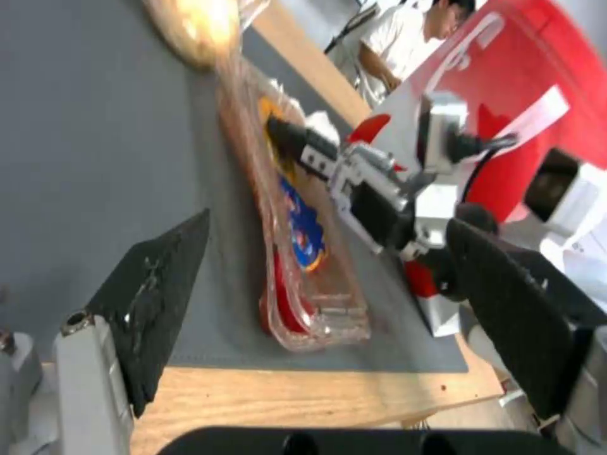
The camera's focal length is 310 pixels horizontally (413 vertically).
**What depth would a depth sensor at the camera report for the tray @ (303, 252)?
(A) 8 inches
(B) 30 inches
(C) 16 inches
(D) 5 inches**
(A) 8 inches

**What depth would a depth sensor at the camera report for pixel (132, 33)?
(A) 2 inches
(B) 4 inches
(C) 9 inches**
(C) 9 inches

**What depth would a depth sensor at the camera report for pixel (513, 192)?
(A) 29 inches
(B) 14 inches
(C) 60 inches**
(B) 14 inches

